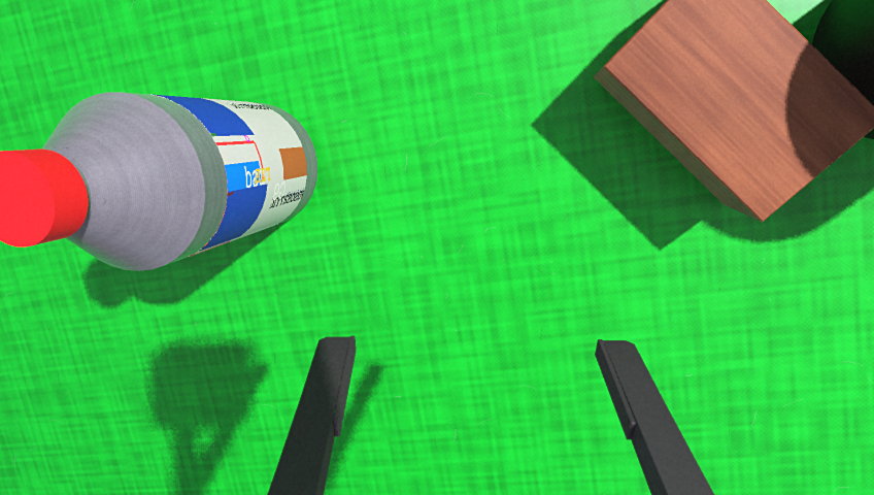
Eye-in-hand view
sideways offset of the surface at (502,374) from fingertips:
right 2.9 centimeters
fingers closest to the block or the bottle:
the bottle
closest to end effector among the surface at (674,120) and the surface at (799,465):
the surface at (674,120)
